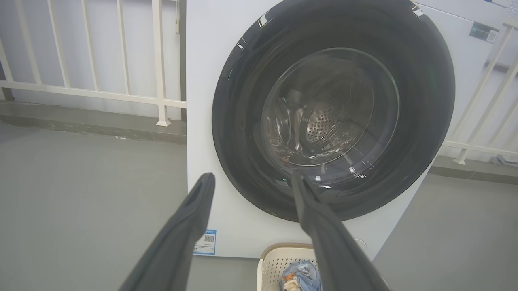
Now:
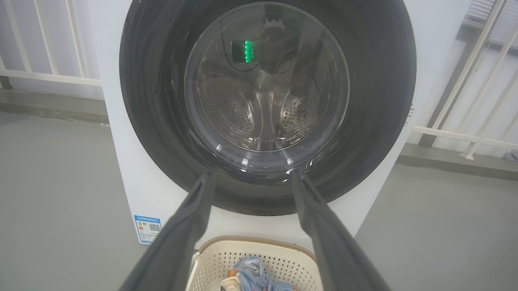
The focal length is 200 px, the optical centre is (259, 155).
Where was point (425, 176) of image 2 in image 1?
[425, 181]
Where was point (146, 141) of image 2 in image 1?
[224, 160]
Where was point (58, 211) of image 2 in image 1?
[97, 228]
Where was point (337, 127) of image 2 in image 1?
[384, 146]
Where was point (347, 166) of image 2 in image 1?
[393, 178]
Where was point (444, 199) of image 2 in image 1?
[445, 202]
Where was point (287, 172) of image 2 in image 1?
[338, 184]
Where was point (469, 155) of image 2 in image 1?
[461, 161]
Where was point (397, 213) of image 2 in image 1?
[408, 216]
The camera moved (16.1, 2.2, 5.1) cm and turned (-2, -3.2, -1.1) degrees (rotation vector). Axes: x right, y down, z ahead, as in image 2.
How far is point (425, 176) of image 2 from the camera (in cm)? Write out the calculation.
Same point in image 1: (425, 181)
Lens distortion: small
With the camera's turn undone = (425, 181) rotated by (2, 3.2, 1.1) degrees = (444, 178)
Disparity in x = 444 - 425 = 19 px
Pixels from centre = 444 - 259 = 185 px
Depth = (focal length × move right - pixels from centre × move ahead) / disparity = (200 × 16.1 - 185 × 5.1) / 19 = (3220 - 943.5) / 19 = 2276.5 / 19 = 119.8 cm
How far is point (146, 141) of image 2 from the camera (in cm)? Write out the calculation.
Same point in image 1: (224, 160)
Lens distortion: small
With the camera's turn undone = (224, 160) rotated by (2, 3.2, 1.1) degrees = (235, 152)
Disparity in x = 235 - 146 = 89 px
Pixels from centre = 235 - 259 = -24 px
Depth = (focal length × move right - pixels from centre × move ahead) / disparity = (200 × 16.1 - (-24) × 5.1) / 89 = (3220 - (-122.4)) / 89 = 3342.4 / 89 = 37.6 cm
